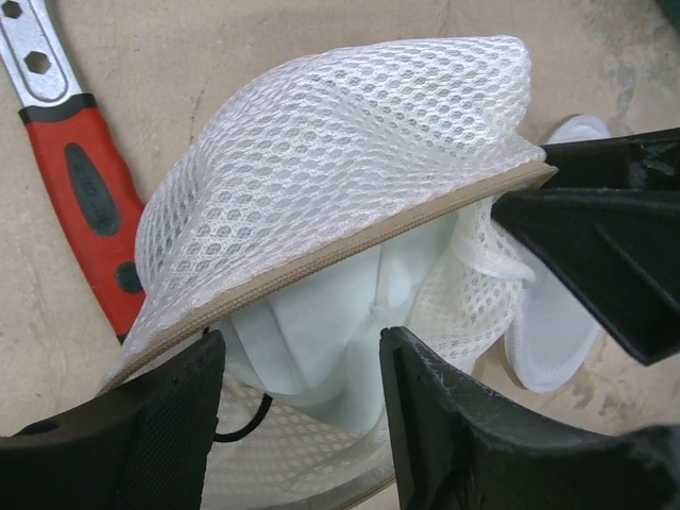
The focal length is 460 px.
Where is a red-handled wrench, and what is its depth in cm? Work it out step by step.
Location: (84, 170)
Opposite edges: (41, 173), (113, 145)
Apparent size = √((113 - 41)² + (173 - 145)²) = 77 px
Actual size ≈ 3.1 cm
Distance = focal length · actual size / apparent size = 460 · 3.1 / 77 = 18.5 cm
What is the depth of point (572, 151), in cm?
19.1
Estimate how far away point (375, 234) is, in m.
0.113
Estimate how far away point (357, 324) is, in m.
0.162
